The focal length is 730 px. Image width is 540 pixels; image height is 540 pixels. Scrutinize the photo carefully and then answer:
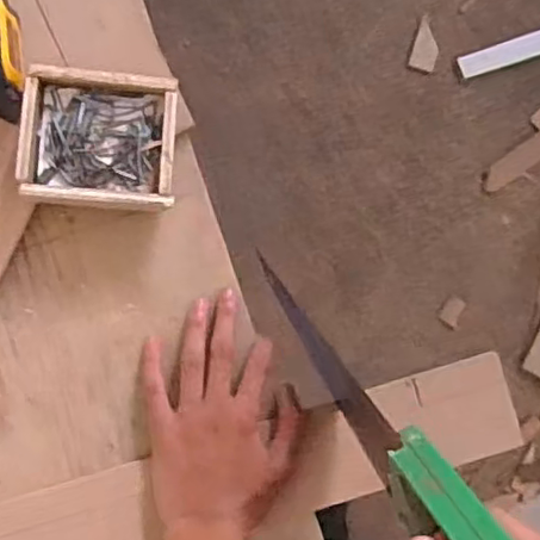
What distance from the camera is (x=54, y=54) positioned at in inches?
21.60

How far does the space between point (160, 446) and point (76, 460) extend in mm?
70

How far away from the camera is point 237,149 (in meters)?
1.363

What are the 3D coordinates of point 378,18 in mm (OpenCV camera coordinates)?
(194, -453, 1331)

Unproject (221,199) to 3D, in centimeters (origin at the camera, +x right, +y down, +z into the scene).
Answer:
(-9.3, -13.3, 137.8)

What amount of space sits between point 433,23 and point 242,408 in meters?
1.029

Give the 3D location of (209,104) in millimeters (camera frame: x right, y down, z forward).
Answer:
(-114, -310, 1355)

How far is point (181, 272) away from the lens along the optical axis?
55.6cm

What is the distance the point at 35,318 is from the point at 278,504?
233mm

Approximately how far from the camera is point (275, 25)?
1324mm

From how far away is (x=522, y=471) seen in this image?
132.1 centimetres

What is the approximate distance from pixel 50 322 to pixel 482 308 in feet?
3.189

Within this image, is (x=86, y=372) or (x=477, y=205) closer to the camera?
(x=86, y=372)

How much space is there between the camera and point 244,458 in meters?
0.518

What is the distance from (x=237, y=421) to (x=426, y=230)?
35.52 inches

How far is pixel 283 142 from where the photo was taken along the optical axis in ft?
4.415

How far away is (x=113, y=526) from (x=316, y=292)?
859 millimetres

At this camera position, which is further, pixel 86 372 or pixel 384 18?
pixel 384 18

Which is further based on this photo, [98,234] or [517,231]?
[517,231]

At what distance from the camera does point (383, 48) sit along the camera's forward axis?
134.0cm

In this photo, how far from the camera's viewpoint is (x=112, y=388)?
54.7 cm
